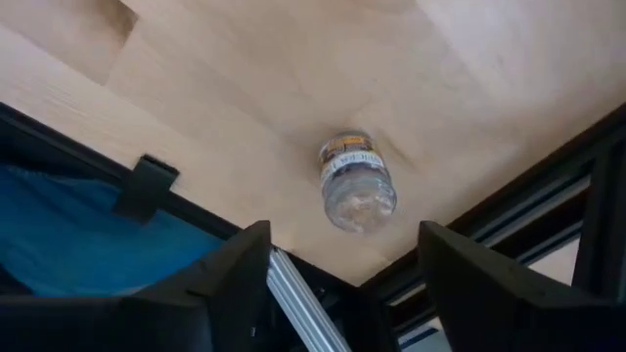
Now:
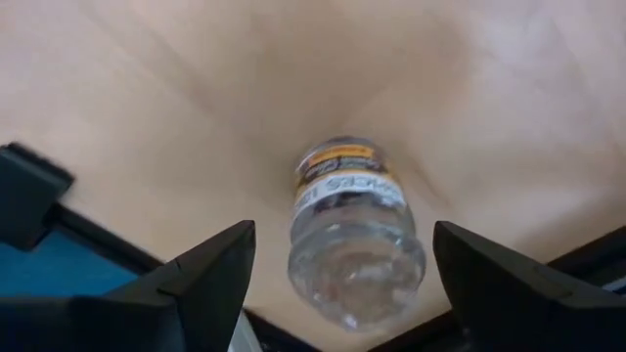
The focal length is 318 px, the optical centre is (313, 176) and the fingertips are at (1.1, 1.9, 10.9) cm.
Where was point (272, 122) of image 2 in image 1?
[303, 127]
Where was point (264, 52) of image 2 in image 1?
[297, 90]
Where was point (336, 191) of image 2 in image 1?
[346, 163]
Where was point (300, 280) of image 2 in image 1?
[332, 213]
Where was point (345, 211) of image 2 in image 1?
[351, 174]
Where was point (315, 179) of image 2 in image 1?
[332, 158]
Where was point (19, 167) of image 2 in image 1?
[149, 169]
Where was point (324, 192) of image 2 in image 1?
[339, 164]
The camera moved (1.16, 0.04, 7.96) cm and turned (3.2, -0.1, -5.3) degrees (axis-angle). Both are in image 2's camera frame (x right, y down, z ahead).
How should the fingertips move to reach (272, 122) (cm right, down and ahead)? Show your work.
Same point in image 1: (303, 127)
Lens distortion: small
Without the rotation = (303, 127) rotated by (-3.2, 0.1, 5.3) degrees = (307, 144)
Shift in x = 307 − 272 = 35 px
Pixels from centre = 307 − 313 = -6 px
Depth = (focal length × move right − pixels from centre × move ahead) ÷ shift = (318 × 1.16 − (-6) × 7.96) ÷ 35 = (368.88 − (-47.76)) ÷ 35 = 416.64 ÷ 35 = 11.9 cm
Right of the camera = (x − centre x) × depth ÷ focal length = (272 − 313) × 11.9 ÷ 318 = -1.5 cm
Down from the camera = (y − centre y) × depth ÷ focal length = (122 − 176) × 11.9 ÷ 318 = -2.0 cm
Offset = (right, down, depth) − fingertips = (-1.5, -2.0, 11.9) − (1.1, 1.9, 10.9) = (-2.6, -3.9, 1.0) cm
Is that point where the fingertips would close? no
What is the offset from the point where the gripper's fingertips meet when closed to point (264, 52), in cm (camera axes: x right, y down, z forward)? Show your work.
Same point in image 1: (297, 90)
Lens distortion: small
Without the rotation = (297, 90) rotated by (-3.2, 0.1, 5.3) degrees = (305, 108)
Shift in y = 108 − 52 = 56 px
Pixels from centre = 108 − 176 = -68 px
Depth = (focal length × move down − pixels from centre × move ahead) ÷ shift = (318 × 0.04 − (-68) × 7.96) ÷ 56 = (12.72 − (-541.28)) ÷ 56 = 554 ÷ 56 = 9.9 cm
Right of the camera = (x − centre x) × depth ÷ focal length = (264 − 313) × 9.9 ÷ 318 = -1.5 cm
Down from the camera = (y − centre y) × depth ÷ focal length = (52 − 176) × 9.9 ÷ 318 = -3.9 cm
Offset = (right, down, depth) − fingertips = (-1.5, -3.9, 9.9) − (1.1, 1.9, 10.9) = (-2.6, -5.8, -1.0) cm
Is that point where the fingertips would close? no
